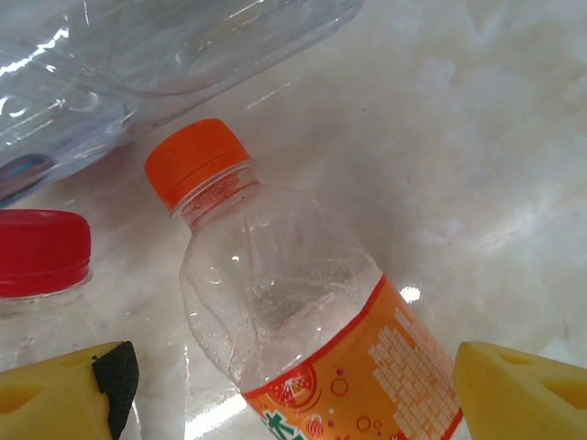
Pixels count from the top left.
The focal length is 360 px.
(1) Would nudging the camera leftward bring the red cap at 41,252 closer to the middle of the view?
Solution: Yes
(2) If x-coordinates increased from the right edge toward the left edge, would the red cap at 41,252 have a higher x-coordinate than the orange-label bottle at 303,316?
Solution: Yes
